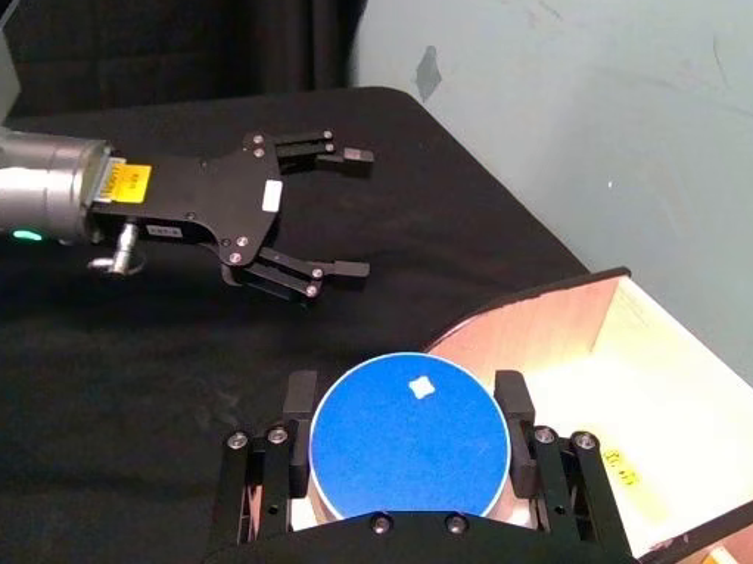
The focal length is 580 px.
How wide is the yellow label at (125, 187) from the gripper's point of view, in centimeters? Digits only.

2.1

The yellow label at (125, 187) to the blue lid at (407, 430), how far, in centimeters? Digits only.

22.9

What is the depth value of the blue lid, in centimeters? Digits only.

13.9

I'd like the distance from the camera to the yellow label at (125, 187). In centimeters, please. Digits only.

30.8

